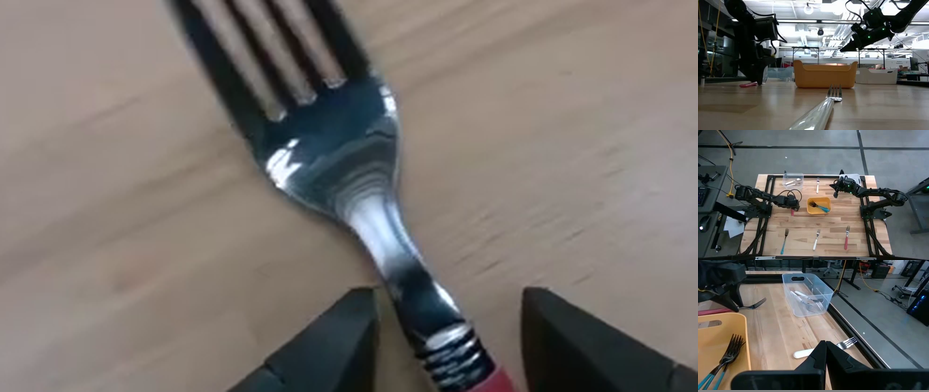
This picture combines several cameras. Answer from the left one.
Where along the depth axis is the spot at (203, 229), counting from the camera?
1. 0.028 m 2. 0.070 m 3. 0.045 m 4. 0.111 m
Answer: 4.
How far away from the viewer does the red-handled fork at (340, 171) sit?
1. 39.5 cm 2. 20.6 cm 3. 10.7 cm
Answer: 3.
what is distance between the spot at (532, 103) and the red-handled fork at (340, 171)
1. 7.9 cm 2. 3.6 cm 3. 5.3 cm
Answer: 2.
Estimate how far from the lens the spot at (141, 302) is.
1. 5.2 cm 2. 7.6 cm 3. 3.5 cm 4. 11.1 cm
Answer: 4.
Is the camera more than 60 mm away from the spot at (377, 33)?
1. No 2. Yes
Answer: 2.
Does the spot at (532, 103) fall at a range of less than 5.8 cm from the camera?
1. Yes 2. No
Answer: 2.
